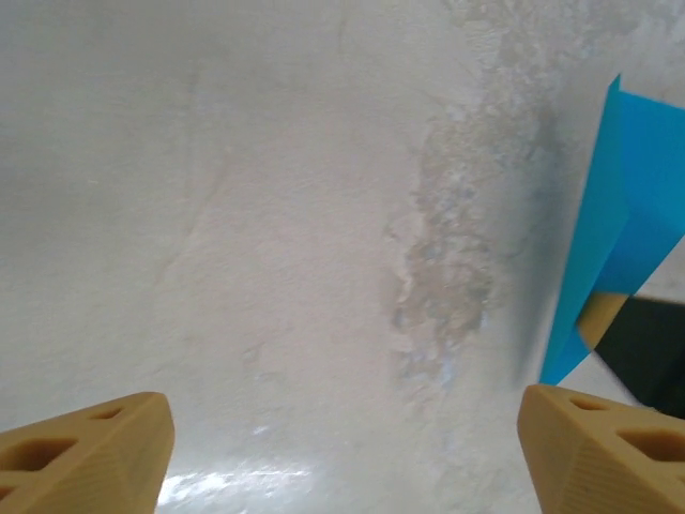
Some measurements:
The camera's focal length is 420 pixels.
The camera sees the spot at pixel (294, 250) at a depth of 0.189 m.
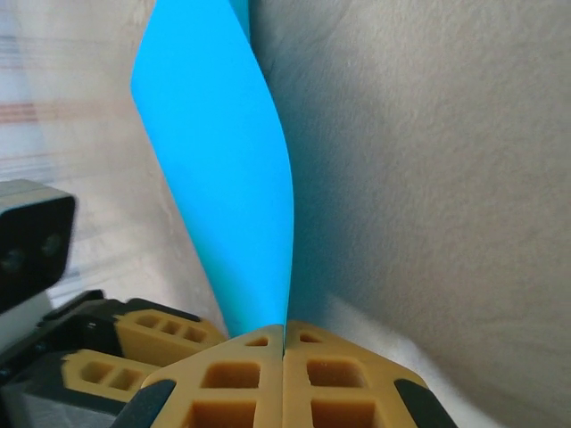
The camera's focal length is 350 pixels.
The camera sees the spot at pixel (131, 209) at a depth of 0.257 m.
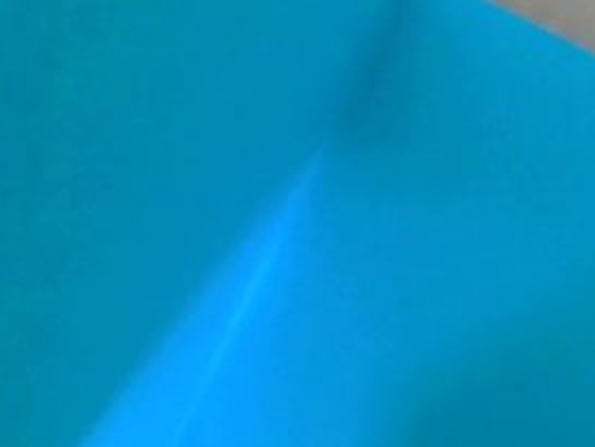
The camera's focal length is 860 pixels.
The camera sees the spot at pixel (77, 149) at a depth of 0.079 m.
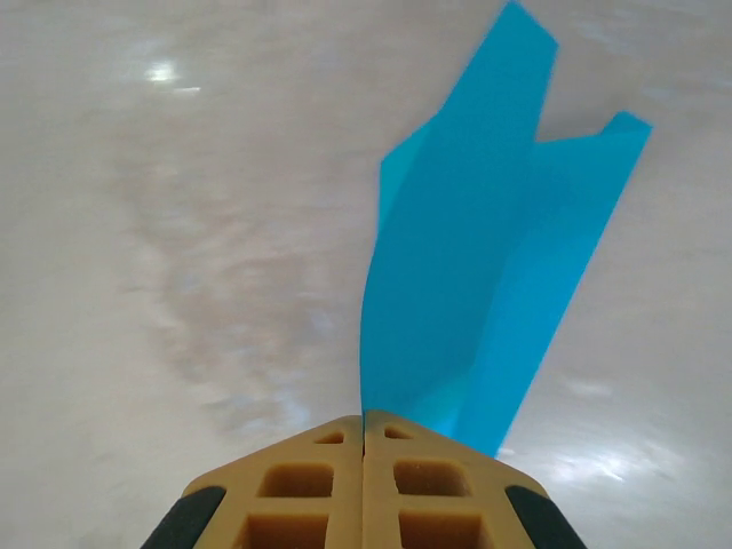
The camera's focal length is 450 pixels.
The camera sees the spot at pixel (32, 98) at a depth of 0.206 m.
